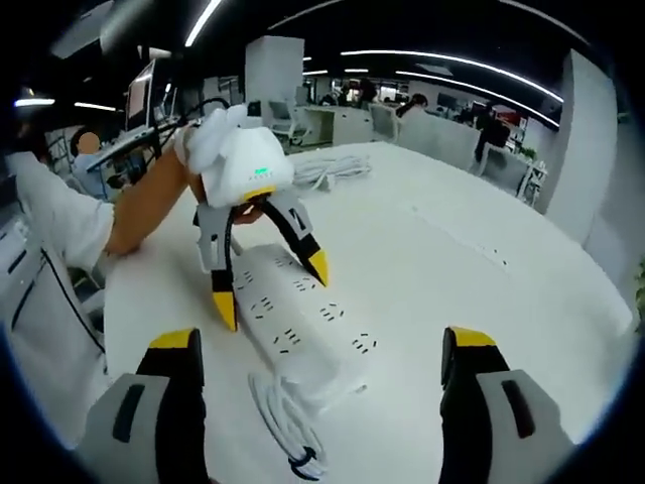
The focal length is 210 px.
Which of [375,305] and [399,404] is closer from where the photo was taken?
[399,404]

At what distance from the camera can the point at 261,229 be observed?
1.165ft

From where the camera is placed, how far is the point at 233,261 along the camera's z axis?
24.8cm

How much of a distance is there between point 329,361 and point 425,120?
48.10 inches

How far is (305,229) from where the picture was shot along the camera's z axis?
23.0 cm

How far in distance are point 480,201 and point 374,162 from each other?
37.8 centimetres

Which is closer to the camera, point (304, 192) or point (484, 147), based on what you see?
point (304, 192)

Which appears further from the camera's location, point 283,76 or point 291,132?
point 283,76

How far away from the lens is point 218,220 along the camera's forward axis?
0.180 meters

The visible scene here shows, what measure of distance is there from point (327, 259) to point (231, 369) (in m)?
0.192

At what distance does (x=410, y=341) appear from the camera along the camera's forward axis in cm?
20.0

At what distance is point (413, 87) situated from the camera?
355.4cm

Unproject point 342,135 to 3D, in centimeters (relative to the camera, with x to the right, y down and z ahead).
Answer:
(30.4, -155.8, 286.9)

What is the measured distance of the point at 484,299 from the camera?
23.6cm

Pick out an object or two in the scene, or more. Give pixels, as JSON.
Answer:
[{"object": "coiled white cord", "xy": [287, 424]}]

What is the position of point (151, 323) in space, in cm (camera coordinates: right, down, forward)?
(-21.6, 10.4, 19.2)

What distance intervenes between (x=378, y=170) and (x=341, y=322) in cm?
53.8

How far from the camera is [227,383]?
15.6 cm
